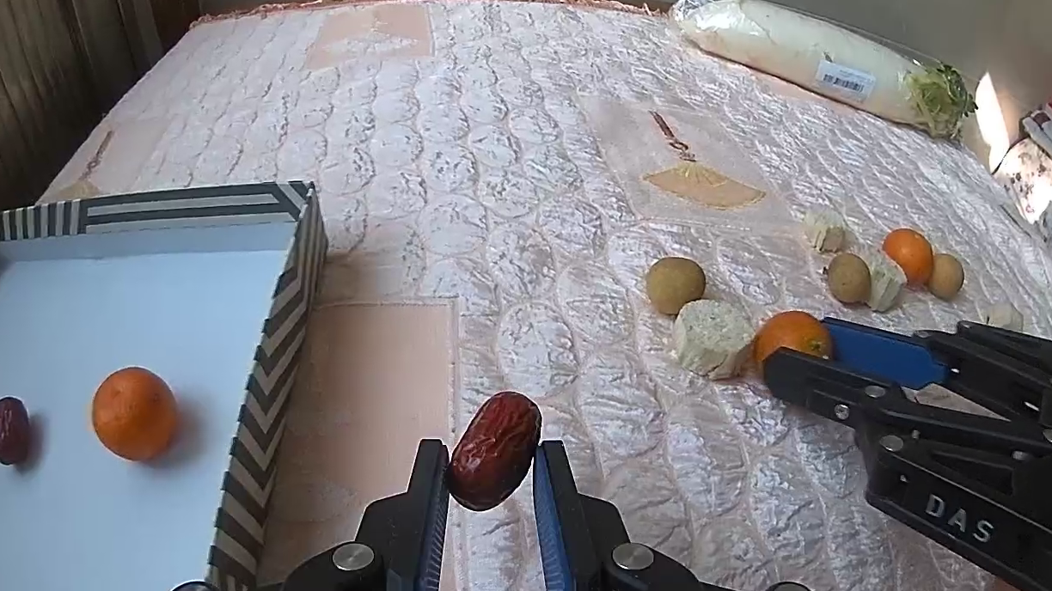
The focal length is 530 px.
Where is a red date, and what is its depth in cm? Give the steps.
Pixel: (494, 450)
Opposite edges: (463, 506), (528, 398)
Size in the image = sqrt((528 - 463)**2 + (506 - 398)**2) = 126 px
True size ~ 2.9 cm
Distance = focal length * true size / size in the image = 530 * 2.9 / 126 = 12.2 cm
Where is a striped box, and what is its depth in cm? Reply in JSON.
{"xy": [275, 321], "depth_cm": 15.6}
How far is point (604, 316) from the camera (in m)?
0.206
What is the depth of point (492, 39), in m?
0.383
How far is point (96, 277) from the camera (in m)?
0.206
